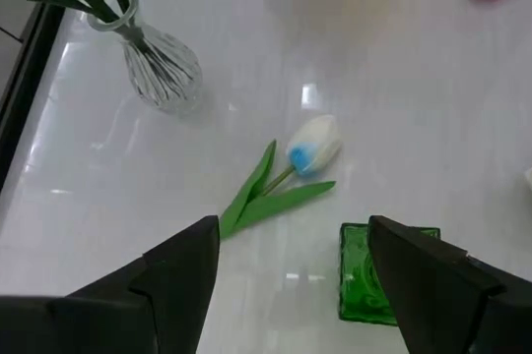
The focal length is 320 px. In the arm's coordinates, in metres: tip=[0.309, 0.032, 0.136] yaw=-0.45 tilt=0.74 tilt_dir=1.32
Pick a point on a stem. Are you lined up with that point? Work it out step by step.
Stem: pixel (288, 171)
Spot straight below the gripper: (314, 273)
Error right in the image ≈ -0.016 m
Error up in the image ≈ 0.078 m
Image right, in the arm's axes = (cos(yaw), sin(yaw)) = (cos(-0.45), sin(-0.45)) = (0.900, -0.435)
Image up, in the arm's axes = (-sin(yaw), cos(yaw)) = (0.435, 0.900)
Move = error right × image right + error up × image up = -0.016 × (0.900, -0.435) + 0.078 × (0.435, 0.900) = (0.020, 0.077) m
Target = tip + move = (0.309, 0.032) + (0.020, 0.077) = (0.329, 0.109) m
Distance to move = √(0.020² + 0.077²) = 0.080 m
Lined up (within 0.02 m)? 0.080 ≥ 0.02, so no
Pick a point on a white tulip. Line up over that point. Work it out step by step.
White tulip: pixel (314, 146)
Spot straight below the gripper: (314, 273)
Error right in the image ≈ 0.006 m
Error up in the image ≈ 0.089 m
Image right, in the arm's axes = (cos(yaw), sin(yaw)) = (cos(-0.45), sin(-0.45)) = (0.900, -0.435)
Image up, in the arm's axes = (-sin(yaw), cos(yaw)) = (0.435, 0.900)
Move = error right × image right + error up × image up = 0.006 × (0.900, -0.435) + 0.089 × (0.435, 0.900) = (0.044, 0.077) m
Target = tip + move = (0.309, 0.032) + (0.044, 0.077) = (0.353, 0.109) m
Distance to move = √(0.044² + 0.077²) = 0.089 m
Lined up before moving (within 0.02 m)? 0.089 ≥ 0.02, so no
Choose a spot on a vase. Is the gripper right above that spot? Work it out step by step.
Vase: pixel (161, 60)
Spot straight below the gripper: (314, 273)
Error right in the image ≈ -0.108 m
Error up in the image ≈ 0.158 m
Image right, in the arm's axes = (cos(yaw), sin(yaw)) = (cos(-0.45), sin(-0.45)) = (0.900, -0.435)
Image up, in the arm's axes = (-sin(yaw), cos(yaw)) = (0.435, 0.900)
Move = error right × image right + error up × image up = -0.108 × (0.900, -0.435) + 0.158 × (0.435, 0.900) = (-0.028, 0.189) m
Target = tip + move = (0.309, 0.032) + (-0.028, 0.189) = (0.281, 0.221) m
Distance to move = √((-0.028)² + 0.189²) = 0.191 m
Lined up (within 0.02 m)? 0.191 ≥ 0.02, so no
